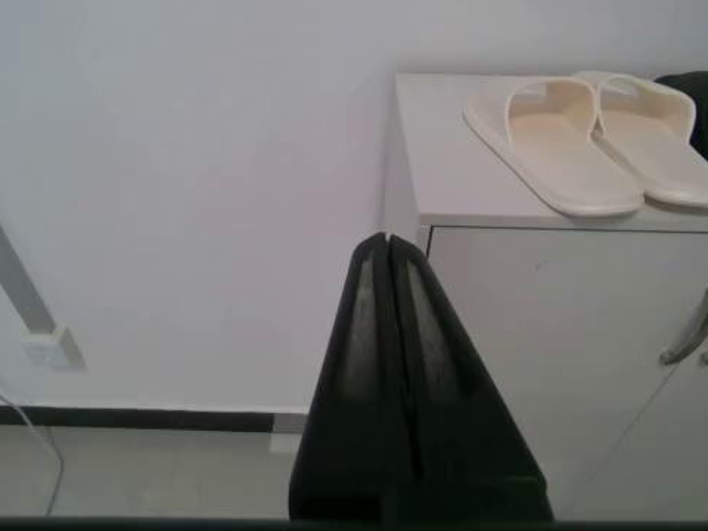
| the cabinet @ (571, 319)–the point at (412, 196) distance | 7.3 inches |
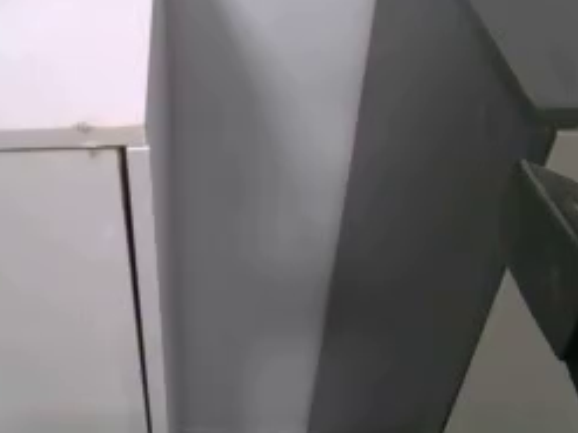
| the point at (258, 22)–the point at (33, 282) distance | 14.4 inches |
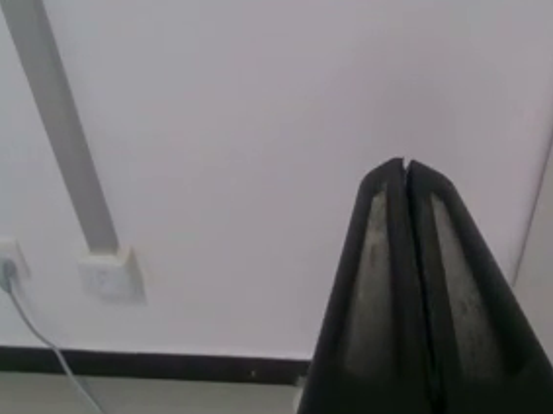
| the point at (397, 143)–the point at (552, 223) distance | 8.4 inches |
